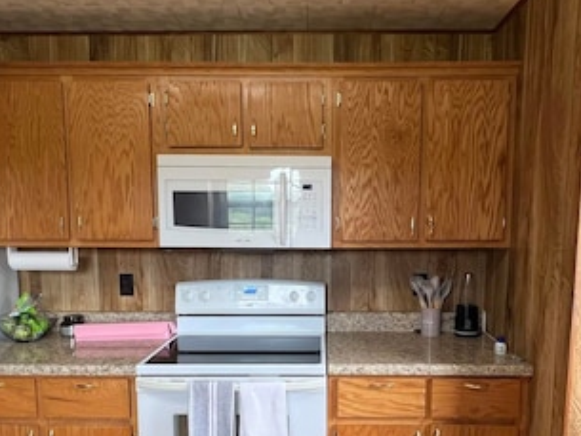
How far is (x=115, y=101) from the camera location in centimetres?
256

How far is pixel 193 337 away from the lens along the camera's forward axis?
8.58 feet

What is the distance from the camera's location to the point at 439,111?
2460 millimetres

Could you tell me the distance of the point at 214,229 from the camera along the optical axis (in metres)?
2.49

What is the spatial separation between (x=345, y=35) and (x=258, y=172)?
36.4 inches

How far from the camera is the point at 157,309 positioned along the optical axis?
2.83 meters

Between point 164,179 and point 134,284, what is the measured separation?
0.70 metres

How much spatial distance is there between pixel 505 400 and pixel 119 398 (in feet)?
5.52

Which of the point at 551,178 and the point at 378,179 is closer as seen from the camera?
the point at 551,178

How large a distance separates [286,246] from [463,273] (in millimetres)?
1024

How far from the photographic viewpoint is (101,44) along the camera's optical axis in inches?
114

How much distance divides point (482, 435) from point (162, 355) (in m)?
1.48

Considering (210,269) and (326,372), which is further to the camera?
(210,269)

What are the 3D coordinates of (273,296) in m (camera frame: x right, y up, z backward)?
(-0.08, -0.43, -2.64)

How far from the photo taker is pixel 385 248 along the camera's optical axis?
2582 millimetres

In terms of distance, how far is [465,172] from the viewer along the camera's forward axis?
2448 mm

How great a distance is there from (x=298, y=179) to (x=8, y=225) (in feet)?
4.72

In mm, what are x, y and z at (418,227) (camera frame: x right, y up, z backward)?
(632, -61, -2468)

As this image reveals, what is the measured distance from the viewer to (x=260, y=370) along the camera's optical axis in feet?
6.85

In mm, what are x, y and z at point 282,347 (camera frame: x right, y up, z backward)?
(-33, -639, -2399)
